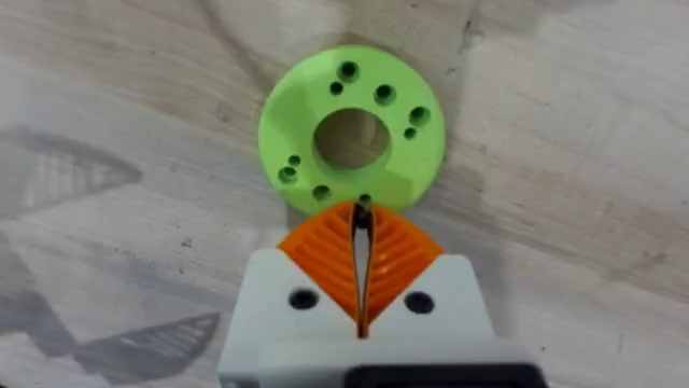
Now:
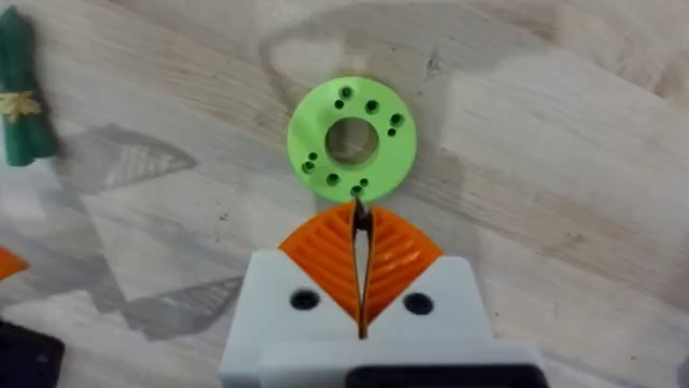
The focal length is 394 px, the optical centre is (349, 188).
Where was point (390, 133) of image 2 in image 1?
[407, 133]
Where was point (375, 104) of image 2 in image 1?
[388, 89]
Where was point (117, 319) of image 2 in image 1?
[70, 364]
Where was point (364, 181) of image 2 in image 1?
[372, 196]
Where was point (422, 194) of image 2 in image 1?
[451, 208]
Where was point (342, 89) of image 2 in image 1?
[342, 66]
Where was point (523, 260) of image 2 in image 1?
[582, 286]
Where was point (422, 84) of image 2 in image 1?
[454, 56]
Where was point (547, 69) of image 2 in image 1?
[641, 28]
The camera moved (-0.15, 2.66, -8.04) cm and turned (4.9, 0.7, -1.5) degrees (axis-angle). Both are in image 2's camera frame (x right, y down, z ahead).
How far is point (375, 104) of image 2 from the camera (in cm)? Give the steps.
In image 1: (388, 89)
Lens distortion: small
Without the rotation = (388, 89) rotated by (-4.9, -0.7, 1.5) degrees = (385, 125)
Parallax in y = 125 - 104 = 21 px
Pixels from centre = 125 - 188 = -63 px
Depth = (focal length · move down - pixels from centre · move ahead) / parallax = (394 · 2.66 - (-63) · (-8.04)) / 21 = (1048.04 - 506.52) / 21 = 541.52 / 21 = 25.8 cm
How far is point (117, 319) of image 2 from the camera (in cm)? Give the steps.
In image 1: (70, 364)
Lens distortion: small
Without the rotation = (70, 364) rotated by (-4.9, -0.7, 1.5) degrees = (45, 400)
Parallax in y = 400 - 319 = 81 px
Pixels from centre = 400 - 188 = 212 px
Depth = (focal length · move down - pixels from centre · move ahead) / parallax = (394 · 2.66 - 212 · (-8.04)) / 81 = (1048.04 - (-1704.48)) / 81 = 2752.52 / 81 = 34.0 cm
